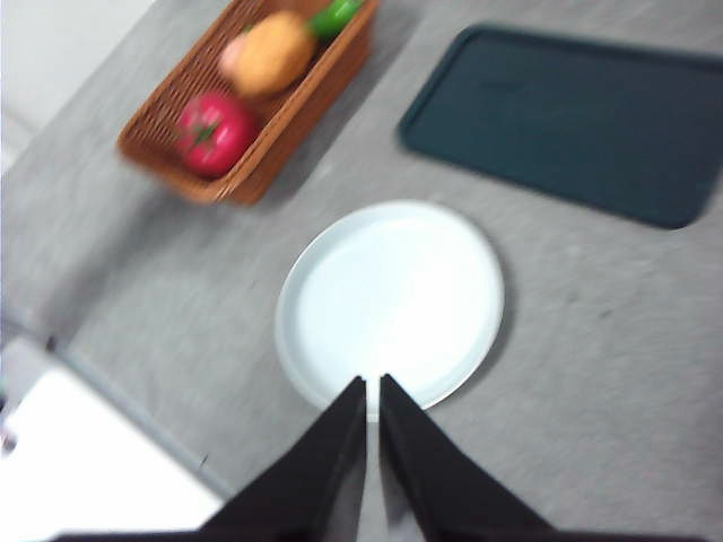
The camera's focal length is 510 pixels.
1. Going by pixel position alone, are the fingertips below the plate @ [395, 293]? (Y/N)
Y
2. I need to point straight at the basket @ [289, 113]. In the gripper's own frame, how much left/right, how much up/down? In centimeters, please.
7.5 left / 3.6 up
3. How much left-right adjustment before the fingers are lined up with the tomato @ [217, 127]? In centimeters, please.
15.1 left
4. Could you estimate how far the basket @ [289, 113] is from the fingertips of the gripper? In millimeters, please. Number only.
398
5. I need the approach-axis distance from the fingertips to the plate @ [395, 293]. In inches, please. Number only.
11.0
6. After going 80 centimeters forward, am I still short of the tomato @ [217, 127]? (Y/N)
N
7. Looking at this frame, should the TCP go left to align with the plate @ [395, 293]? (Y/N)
N
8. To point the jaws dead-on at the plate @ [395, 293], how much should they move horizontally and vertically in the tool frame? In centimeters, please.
2.1 right / 9.8 down
